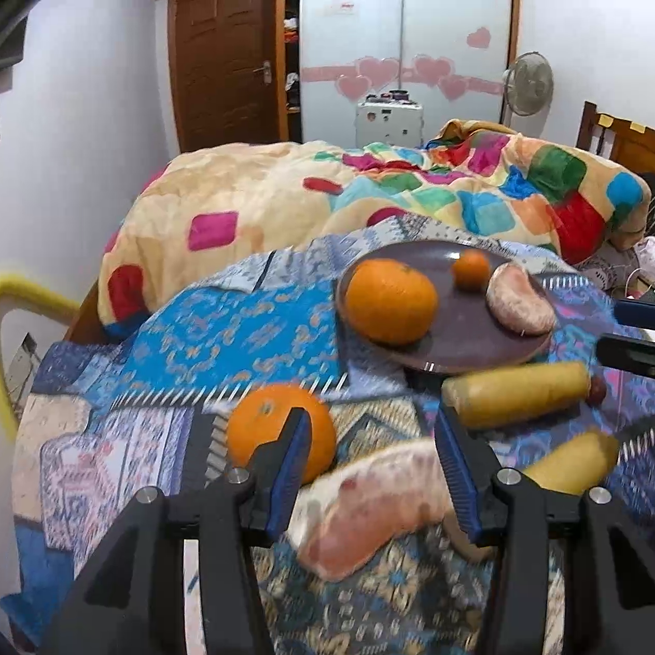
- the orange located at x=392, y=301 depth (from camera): 21 cm
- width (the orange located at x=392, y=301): 6 cm
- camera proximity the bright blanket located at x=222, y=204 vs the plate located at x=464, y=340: the plate
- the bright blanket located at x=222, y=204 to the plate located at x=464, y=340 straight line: 50 cm
